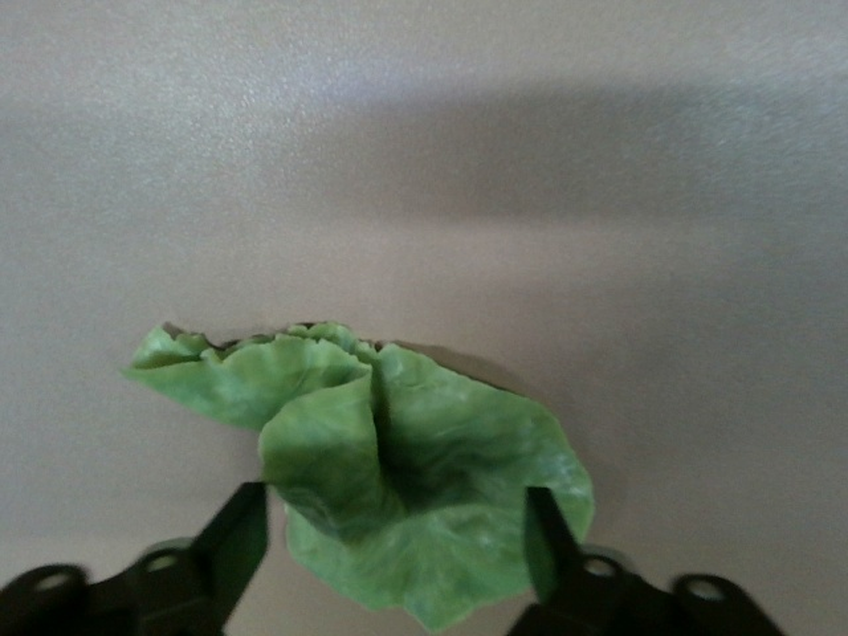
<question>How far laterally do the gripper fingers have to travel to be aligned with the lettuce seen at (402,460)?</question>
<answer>3 mm to the right</answer>
